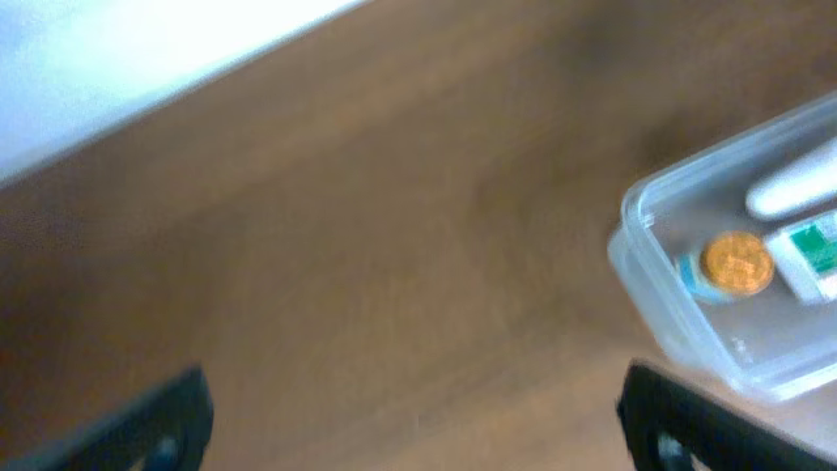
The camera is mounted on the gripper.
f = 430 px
find the forward offset of the container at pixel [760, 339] from the fingertips along the tool axis
around 17.4 centimetres

What lateral offset separates the container from the gripper's fingertips?
25.1 centimetres to the right

